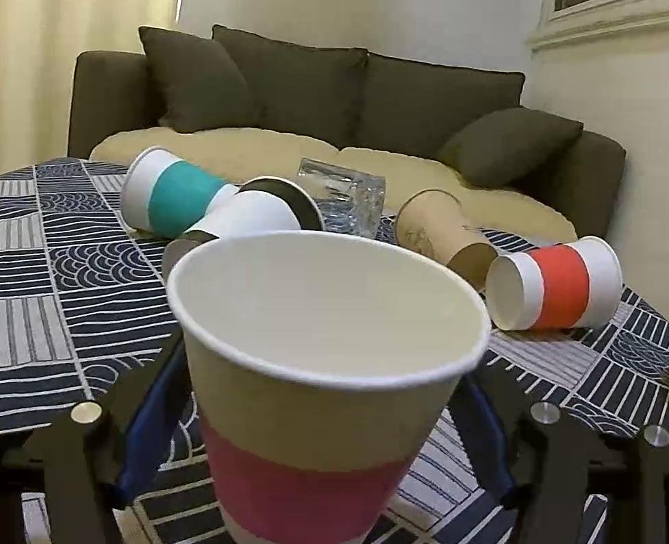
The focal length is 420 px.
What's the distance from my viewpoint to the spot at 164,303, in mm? 246 millimeters
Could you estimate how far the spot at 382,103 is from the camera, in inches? 50.0 inches
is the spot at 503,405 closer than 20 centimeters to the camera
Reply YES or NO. YES
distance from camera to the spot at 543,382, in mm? 230 millimeters
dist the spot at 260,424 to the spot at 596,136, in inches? 40.9 inches
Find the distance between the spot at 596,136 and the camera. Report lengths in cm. 82.2 centimeters
